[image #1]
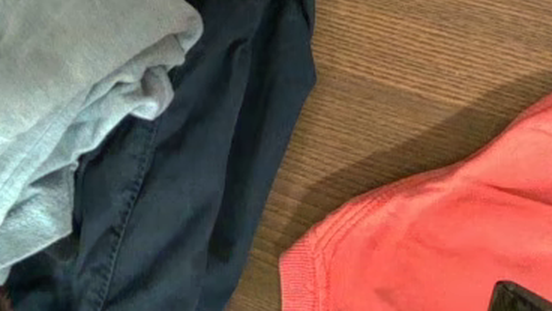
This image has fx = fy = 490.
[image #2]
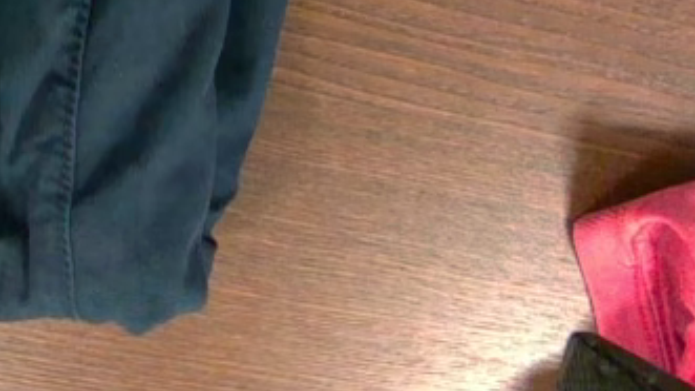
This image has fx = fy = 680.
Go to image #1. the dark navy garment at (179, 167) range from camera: 8.4 in
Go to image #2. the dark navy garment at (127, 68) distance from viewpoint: 6.6 in
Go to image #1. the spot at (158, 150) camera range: 8.4 in
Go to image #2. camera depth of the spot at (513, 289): 10.0 in
